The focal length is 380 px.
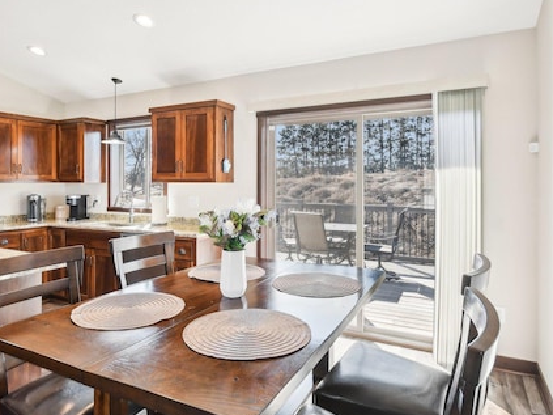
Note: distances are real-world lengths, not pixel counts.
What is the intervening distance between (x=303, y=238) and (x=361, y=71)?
1599mm

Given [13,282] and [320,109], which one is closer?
[13,282]

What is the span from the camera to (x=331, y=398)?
1.60 m

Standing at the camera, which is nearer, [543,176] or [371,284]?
[371,284]

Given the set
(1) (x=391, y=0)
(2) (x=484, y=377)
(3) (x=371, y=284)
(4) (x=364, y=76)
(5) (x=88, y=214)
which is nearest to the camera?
(2) (x=484, y=377)

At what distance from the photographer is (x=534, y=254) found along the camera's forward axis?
278cm

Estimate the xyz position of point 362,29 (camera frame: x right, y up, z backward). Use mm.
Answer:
(657, 1364, -2883)

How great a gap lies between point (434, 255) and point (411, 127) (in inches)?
41.5

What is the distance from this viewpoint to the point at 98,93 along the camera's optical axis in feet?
15.2

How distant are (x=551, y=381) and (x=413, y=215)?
136 centimetres

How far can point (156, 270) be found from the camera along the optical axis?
2307 millimetres

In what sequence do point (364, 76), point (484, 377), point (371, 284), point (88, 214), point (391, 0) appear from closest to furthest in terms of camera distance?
point (484, 377)
point (371, 284)
point (391, 0)
point (364, 76)
point (88, 214)

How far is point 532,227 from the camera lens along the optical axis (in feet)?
9.05

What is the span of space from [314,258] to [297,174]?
0.81 metres

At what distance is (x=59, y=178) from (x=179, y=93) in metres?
1.91

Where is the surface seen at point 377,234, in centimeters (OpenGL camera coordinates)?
(87, -23, -341)

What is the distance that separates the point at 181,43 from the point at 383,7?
1.76m

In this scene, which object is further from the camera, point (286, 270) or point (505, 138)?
point (505, 138)

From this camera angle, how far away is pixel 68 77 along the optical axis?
431cm

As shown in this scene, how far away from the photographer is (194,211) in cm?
421

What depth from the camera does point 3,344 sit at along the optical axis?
1243mm

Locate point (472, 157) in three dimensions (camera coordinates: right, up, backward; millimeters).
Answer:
(1408, 366, -2822)

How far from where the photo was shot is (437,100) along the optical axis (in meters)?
2.90
